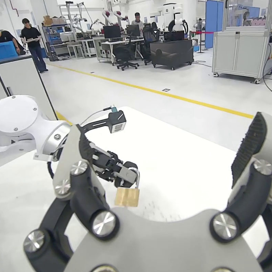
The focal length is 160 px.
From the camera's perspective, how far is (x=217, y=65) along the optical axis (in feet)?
9.808

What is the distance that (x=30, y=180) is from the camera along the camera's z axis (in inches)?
22.60

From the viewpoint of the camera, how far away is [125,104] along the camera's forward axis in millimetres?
2719

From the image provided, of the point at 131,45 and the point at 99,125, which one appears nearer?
the point at 99,125

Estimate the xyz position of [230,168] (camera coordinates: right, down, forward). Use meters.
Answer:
(0.268, 0.094, 0.437)

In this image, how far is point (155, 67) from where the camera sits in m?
4.507

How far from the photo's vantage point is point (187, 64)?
4.400 metres

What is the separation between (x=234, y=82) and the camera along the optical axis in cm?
271.9

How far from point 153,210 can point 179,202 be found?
0.210 feet

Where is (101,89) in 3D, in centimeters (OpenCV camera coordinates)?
(-69.4, -100.9, 350.0)

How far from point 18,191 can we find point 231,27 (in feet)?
11.672

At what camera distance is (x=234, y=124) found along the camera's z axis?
1.752 metres

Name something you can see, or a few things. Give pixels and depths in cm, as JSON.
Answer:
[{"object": "padlock", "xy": [127, 196], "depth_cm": 34.0}]

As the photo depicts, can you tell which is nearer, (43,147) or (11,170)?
(43,147)

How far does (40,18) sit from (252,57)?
19.409 feet

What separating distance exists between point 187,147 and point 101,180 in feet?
0.946

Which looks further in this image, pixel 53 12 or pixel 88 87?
pixel 53 12

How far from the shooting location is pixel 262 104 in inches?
77.20
